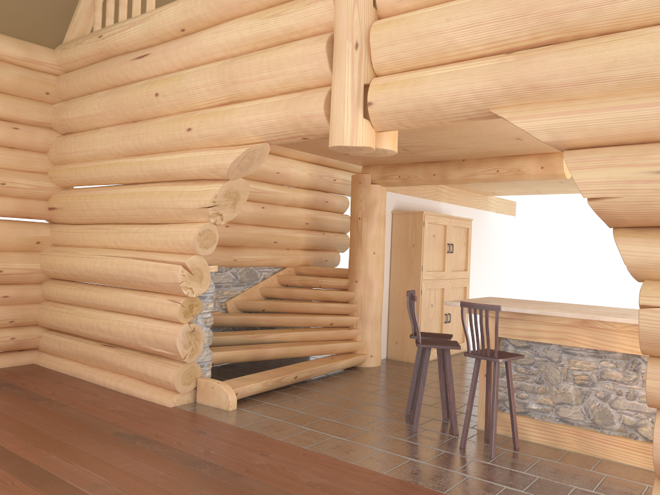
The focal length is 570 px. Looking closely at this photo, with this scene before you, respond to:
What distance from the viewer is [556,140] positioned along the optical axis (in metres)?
3.78

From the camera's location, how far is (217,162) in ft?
18.9

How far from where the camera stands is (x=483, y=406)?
5707mm

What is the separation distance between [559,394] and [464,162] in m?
3.52

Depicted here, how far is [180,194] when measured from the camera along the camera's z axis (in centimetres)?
627

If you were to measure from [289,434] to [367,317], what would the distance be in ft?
11.5

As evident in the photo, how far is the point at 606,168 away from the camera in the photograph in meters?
3.47

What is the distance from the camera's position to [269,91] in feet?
18.0

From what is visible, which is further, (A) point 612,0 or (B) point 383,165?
(B) point 383,165

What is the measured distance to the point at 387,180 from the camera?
848 centimetres

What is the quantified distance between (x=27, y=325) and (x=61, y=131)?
108 inches

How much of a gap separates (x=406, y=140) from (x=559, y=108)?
2.97m

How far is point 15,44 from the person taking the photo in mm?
7562

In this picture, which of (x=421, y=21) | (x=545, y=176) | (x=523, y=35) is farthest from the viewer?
(x=545, y=176)

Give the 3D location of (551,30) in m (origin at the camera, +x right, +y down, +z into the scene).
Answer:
(1.48, -1.45, 3.82)

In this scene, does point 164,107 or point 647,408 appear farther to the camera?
point 164,107

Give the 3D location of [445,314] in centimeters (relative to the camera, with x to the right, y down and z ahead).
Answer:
(194, 112, 963)

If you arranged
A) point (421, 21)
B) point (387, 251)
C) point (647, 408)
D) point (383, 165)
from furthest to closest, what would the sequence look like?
point (387, 251)
point (383, 165)
point (647, 408)
point (421, 21)

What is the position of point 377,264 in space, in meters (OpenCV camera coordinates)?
(0.72, 0.26, 8.71)

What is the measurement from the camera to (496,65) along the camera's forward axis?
3.99m

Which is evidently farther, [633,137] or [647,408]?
[647,408]

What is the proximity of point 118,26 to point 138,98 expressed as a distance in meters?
1.13

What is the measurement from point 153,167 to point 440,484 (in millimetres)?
4473
